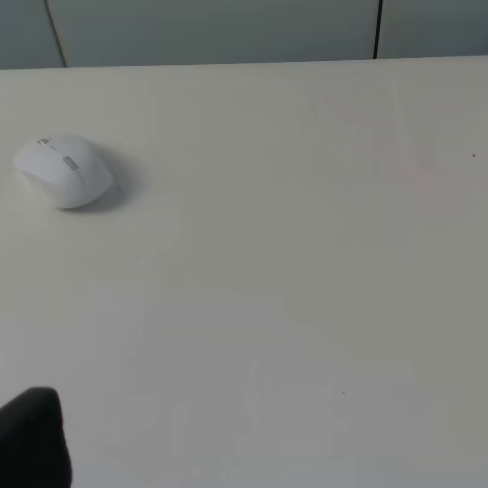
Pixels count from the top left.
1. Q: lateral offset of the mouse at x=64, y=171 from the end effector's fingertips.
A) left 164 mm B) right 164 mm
A
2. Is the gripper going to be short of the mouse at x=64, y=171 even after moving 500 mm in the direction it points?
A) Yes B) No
B
